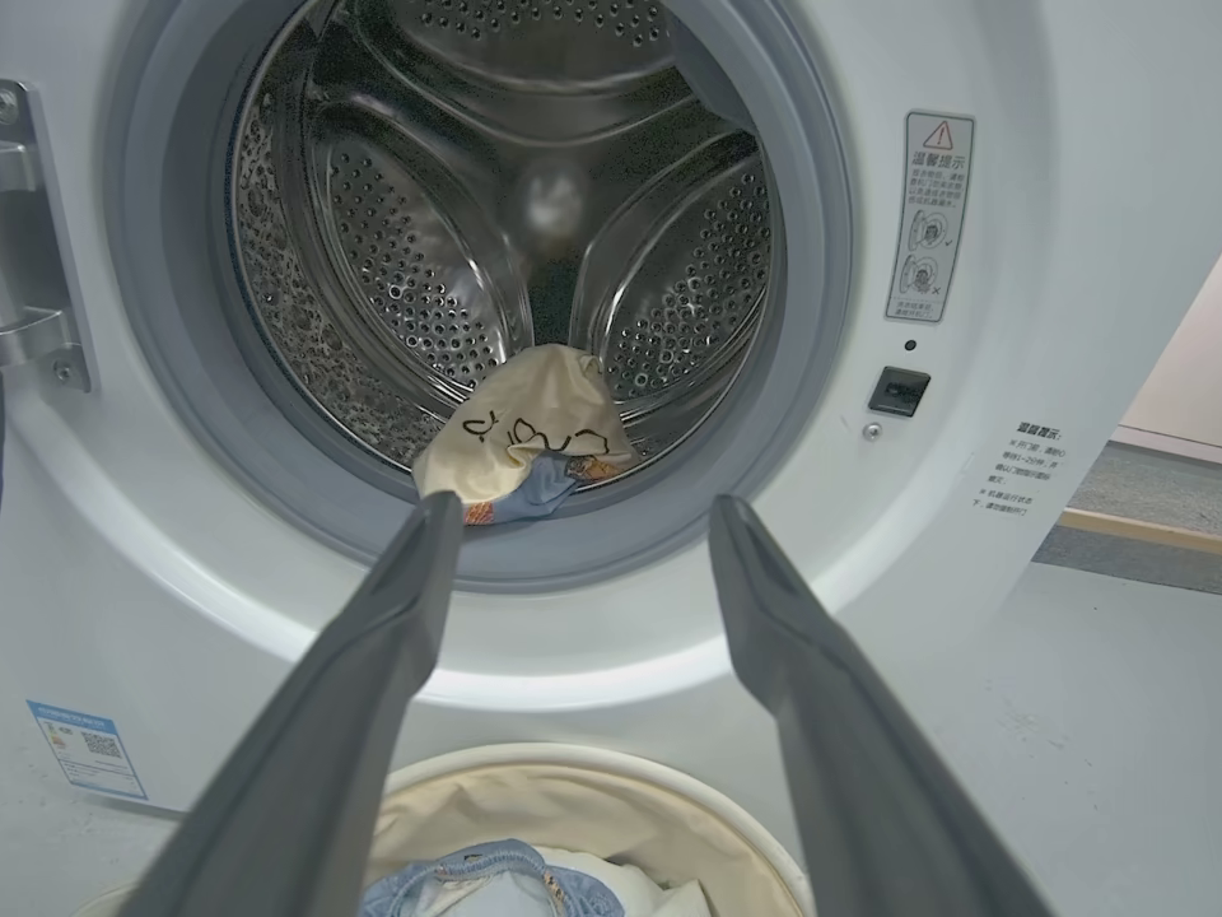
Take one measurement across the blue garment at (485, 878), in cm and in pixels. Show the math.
Physical size ≈ 13.0 cm
Edge pixels: (383, 878), (595, 878)
Size in pixels = 595 - 383 = 212 px
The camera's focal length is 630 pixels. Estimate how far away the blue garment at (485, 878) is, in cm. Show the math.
Distance = focal length · physical size / size in pixels = 630 · 13.0 / 212 = 38.6 cm
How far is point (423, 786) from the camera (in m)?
0.376
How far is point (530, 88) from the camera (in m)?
0.551
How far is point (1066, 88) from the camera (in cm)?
21.3
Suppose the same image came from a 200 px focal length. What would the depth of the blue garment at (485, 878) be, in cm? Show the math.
Distance = focal length · physical size / size in pixels = 200 · 13.0 / 212 = 12.3 cm
